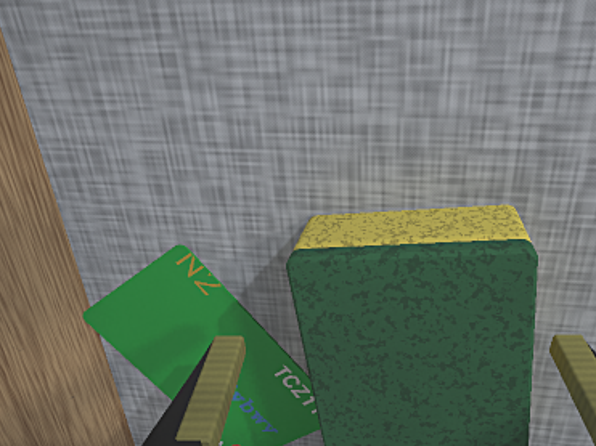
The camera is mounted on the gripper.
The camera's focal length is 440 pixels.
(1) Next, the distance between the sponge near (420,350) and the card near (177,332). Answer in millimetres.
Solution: 89 mm
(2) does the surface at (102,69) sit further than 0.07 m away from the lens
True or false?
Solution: true
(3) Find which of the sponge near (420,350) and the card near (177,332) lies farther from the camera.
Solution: the card
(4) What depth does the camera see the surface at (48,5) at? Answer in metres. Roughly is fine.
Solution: 0.12 m
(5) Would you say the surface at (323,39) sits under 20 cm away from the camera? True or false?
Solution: true
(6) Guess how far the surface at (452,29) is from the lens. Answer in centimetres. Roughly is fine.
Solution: 10 cm
